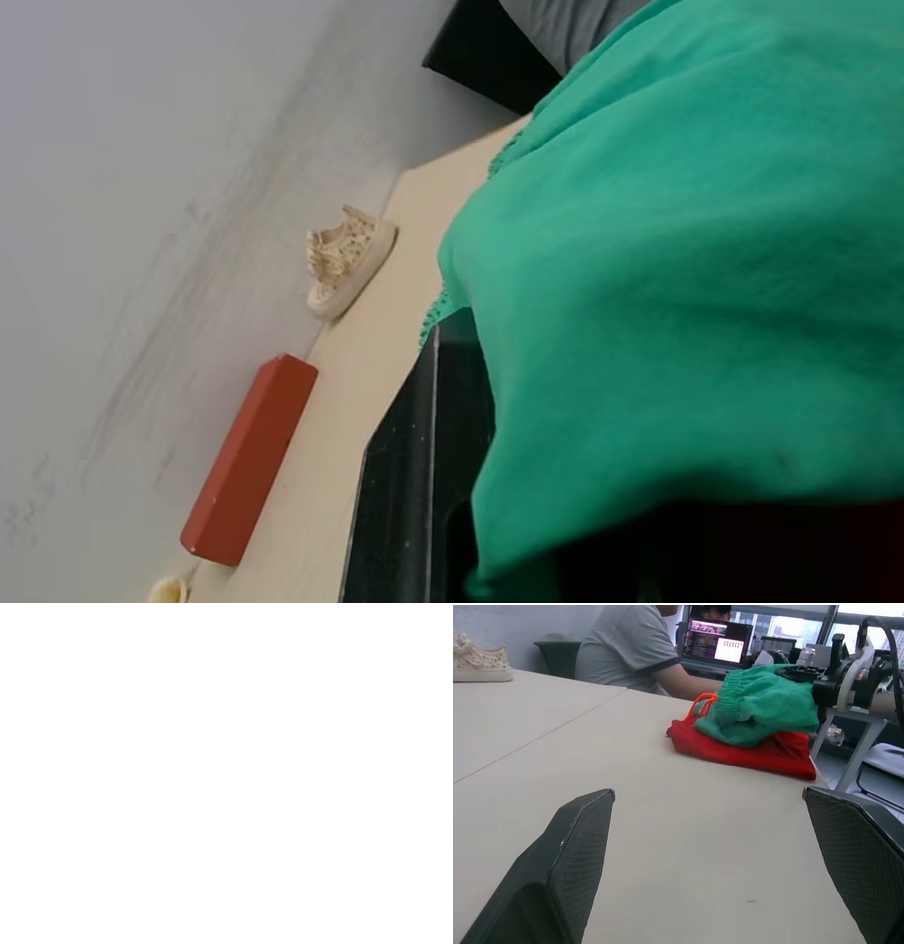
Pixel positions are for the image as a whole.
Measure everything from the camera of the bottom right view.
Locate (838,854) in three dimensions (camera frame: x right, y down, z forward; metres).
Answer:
(0.047, 0.023, 0.080)

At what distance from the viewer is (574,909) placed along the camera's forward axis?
65 millimetres

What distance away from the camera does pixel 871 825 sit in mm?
67

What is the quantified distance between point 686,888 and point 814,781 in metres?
0.26

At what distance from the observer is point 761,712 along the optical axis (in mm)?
363

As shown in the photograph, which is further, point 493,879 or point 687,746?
point 687,746

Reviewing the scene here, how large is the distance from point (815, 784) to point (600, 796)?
338 mm

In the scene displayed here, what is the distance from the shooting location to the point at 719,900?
179 millimetres

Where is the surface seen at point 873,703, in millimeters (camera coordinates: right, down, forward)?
(242, -87, 339)

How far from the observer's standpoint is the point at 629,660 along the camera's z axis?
0.88 m

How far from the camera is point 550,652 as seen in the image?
86.6cm

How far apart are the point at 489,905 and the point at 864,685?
41.5 cm

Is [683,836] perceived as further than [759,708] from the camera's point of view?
No

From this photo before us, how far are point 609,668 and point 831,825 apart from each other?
36.86 inches

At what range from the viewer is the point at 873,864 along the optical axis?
6.6cm

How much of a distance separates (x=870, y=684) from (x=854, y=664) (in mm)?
32

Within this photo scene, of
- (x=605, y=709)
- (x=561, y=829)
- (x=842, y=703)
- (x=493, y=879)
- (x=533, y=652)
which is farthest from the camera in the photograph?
(x=533, y=652)

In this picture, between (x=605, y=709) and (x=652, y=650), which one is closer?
(x=605, y=709)

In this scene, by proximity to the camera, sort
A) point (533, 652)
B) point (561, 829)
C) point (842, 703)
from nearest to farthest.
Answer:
point (561, 829)
point (842, 703)
point (533, 652)

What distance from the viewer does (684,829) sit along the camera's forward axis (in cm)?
24.0

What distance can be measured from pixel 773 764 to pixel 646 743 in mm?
179

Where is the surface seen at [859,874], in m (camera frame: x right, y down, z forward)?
(0.047, 0.026, 0.071)

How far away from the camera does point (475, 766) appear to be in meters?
0.28
